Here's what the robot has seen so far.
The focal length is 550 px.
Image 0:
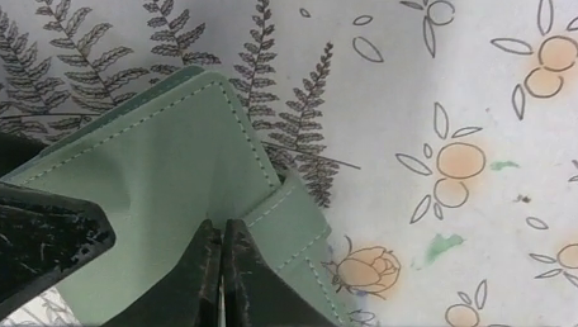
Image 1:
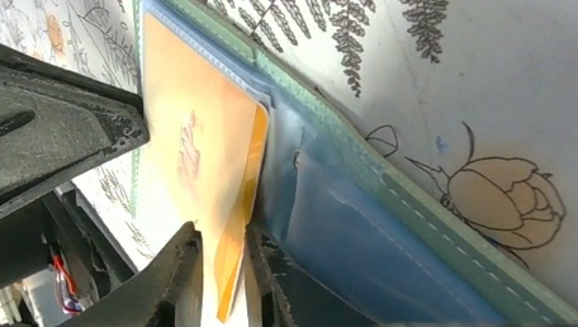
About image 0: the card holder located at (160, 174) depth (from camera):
0.142 m
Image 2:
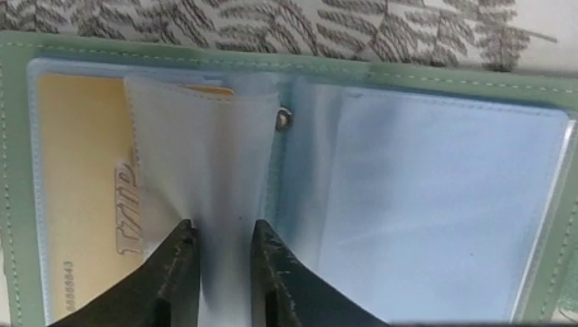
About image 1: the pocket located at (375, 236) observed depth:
0.109 m
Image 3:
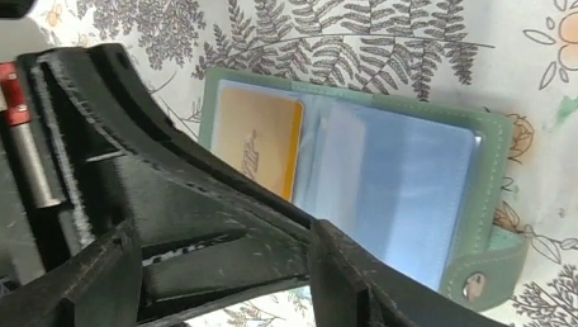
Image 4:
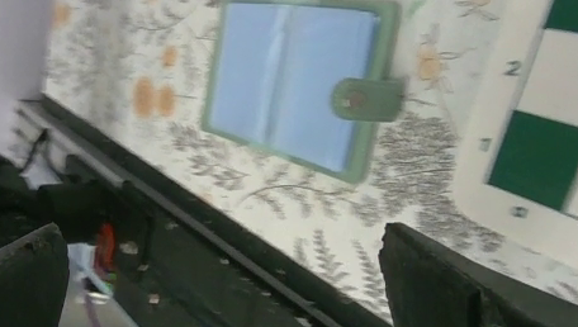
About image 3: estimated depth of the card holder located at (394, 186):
0.234 m
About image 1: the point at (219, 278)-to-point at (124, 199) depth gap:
0.073 m
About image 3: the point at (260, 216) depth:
0.189 m
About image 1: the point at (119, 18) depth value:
0.180 m
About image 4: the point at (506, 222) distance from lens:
0.268 m
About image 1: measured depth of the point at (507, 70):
0.082 m
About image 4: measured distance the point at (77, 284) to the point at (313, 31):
0.434 m
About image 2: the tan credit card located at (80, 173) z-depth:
0.148 m
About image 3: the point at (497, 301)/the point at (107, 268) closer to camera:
the point at (107, 268)
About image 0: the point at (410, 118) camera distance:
0.159 m
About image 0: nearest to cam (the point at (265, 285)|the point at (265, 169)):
the point at (265, 285)
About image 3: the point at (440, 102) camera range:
0.228 m
